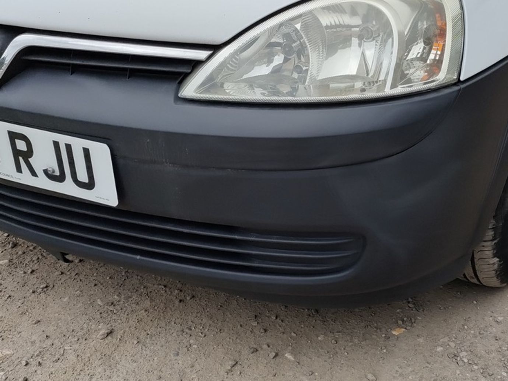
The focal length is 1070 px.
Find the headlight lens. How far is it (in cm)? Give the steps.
Pixel: (343, 48)
Opposite edges: (184, 82), (459, 23)
Span in pixels = sqrt((459 - 184)^2 + (82 - 23)^2) = 281 px
True span: about 53.9 cm
Depth = focal length * true span / span in pixels = 1070 * 53.9 / 281 = 205.2 cm
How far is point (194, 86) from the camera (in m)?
2.042
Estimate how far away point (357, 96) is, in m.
2.028
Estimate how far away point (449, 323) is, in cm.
252.3
